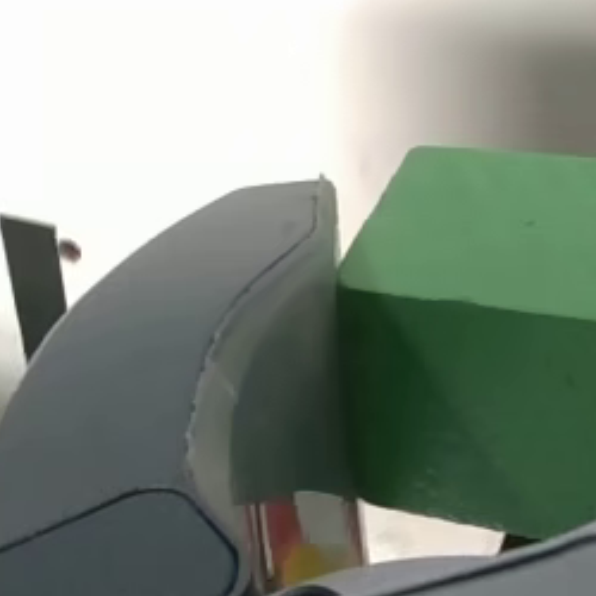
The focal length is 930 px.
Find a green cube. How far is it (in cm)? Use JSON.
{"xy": [504, 275], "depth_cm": 11.2}
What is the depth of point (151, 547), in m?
0.071
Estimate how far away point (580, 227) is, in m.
0.119
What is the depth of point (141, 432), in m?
0.081
